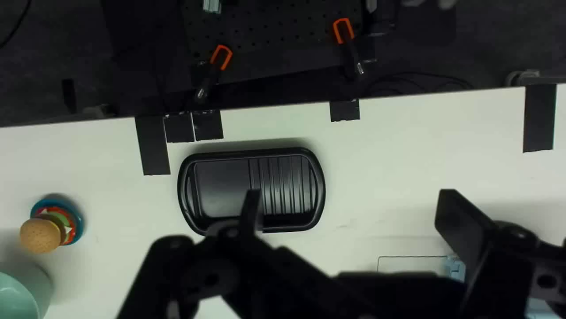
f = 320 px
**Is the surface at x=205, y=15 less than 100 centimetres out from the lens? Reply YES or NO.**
YES

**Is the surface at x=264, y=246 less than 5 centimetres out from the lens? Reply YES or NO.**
NO

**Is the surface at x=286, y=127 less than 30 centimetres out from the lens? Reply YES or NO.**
NO

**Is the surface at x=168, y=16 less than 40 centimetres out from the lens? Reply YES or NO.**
NO

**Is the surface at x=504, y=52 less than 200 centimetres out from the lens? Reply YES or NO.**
YES

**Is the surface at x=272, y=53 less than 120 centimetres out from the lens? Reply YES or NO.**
YES

